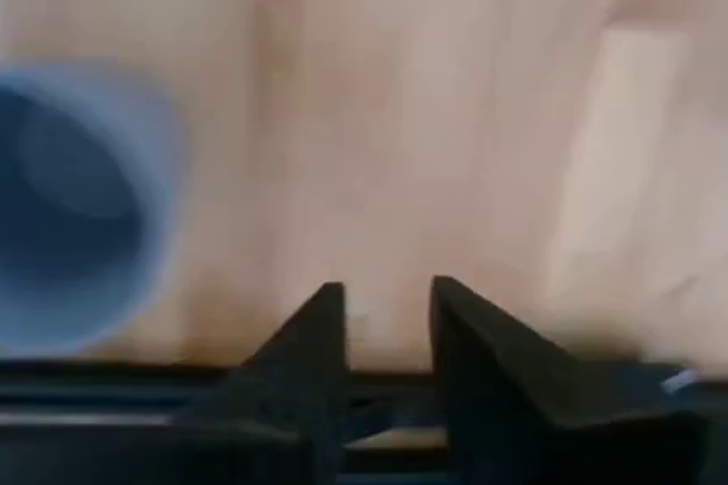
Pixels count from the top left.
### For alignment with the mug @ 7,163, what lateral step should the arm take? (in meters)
left: 0.15

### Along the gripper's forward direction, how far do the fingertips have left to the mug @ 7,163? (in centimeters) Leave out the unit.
13

